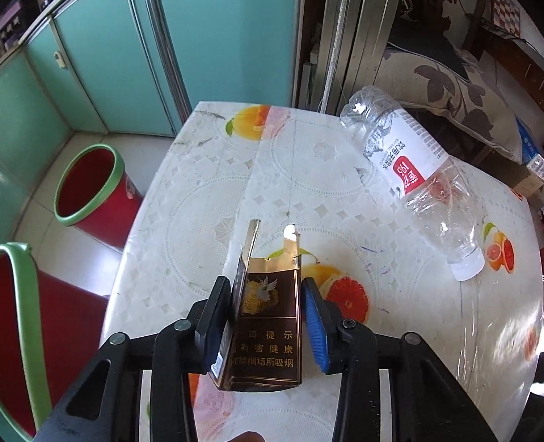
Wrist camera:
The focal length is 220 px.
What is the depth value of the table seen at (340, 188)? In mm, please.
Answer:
It's 169 millimetres away.
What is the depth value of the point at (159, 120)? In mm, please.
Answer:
It's 671 millimetres away.
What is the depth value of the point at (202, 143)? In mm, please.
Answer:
It's 185 millimetres away.
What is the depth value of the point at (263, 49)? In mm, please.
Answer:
It's 387 millimetres away.
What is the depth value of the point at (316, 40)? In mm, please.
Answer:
It's 389 millimetres away.
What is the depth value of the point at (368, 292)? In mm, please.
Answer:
It's 136 millimetres away.
